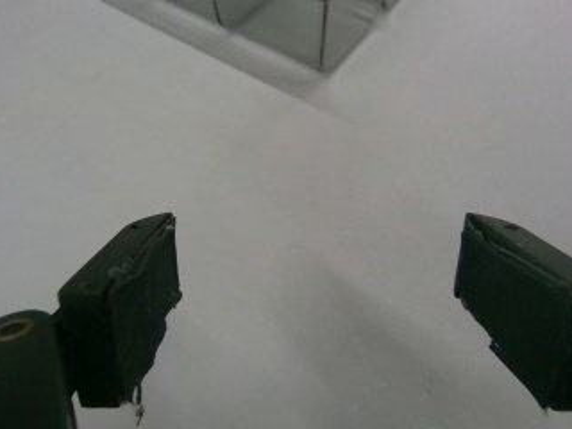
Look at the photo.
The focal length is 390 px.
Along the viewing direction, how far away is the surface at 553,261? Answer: Approximately 7.1 cm.
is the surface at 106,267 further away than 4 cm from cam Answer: Yes.
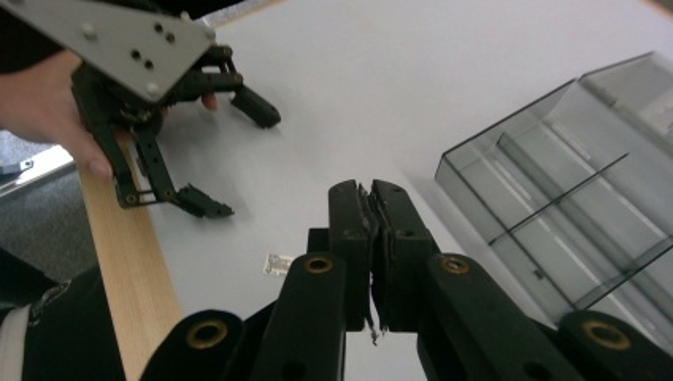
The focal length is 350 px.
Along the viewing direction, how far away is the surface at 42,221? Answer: Approximately 107.7 cm.
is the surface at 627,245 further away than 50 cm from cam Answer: No.
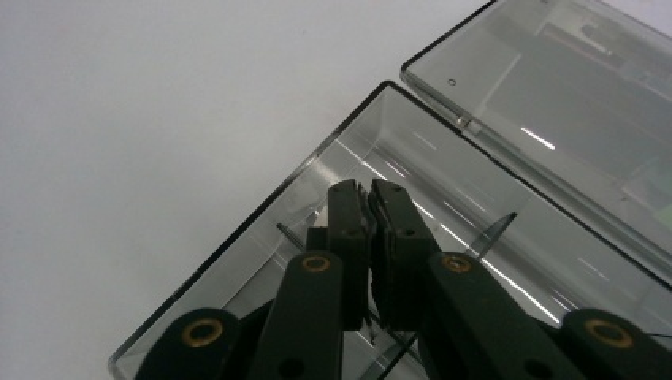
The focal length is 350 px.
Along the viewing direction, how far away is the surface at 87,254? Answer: Approximately 15.2 cm.
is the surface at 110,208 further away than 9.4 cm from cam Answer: Yes.
